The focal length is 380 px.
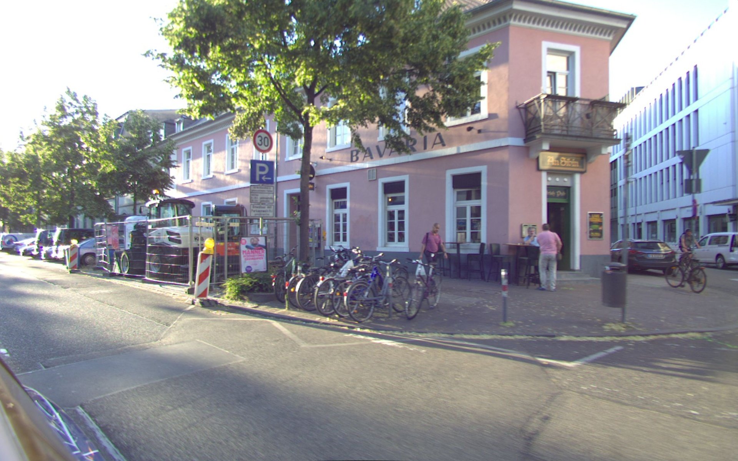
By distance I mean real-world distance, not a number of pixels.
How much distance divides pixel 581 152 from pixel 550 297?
5.61 m

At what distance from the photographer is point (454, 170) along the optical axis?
42.4 ft

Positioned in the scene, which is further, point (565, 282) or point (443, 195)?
point (443, 195)

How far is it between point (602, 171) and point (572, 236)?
236cm

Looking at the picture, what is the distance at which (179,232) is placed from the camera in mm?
12517

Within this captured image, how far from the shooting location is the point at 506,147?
1183 centimetres

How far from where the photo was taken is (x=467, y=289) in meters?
10.3

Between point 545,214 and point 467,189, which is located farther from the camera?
point 467,189

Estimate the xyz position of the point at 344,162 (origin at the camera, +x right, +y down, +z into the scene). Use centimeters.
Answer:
(-82, -276, 1641)

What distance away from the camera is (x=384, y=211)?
15.1 m

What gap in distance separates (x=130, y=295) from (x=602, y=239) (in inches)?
560

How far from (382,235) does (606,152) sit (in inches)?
311

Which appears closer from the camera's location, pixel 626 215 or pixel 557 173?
pixel 626 215

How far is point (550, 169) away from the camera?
1201 centimetres

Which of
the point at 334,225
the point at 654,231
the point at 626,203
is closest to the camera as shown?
the point at 626,203

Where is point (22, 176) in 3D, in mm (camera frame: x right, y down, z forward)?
(-25483, -3821, 28638)

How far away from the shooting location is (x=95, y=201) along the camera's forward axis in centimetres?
2897

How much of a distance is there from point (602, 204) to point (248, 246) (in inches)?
442

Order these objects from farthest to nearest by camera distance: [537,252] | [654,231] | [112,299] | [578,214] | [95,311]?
[654,231], [578,214], [537,252], [112,299], [95,311]

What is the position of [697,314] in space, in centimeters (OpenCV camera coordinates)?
(681, 168, 782)

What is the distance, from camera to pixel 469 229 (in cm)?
1278

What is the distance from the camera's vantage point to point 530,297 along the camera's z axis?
9.30m

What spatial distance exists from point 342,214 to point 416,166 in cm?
428
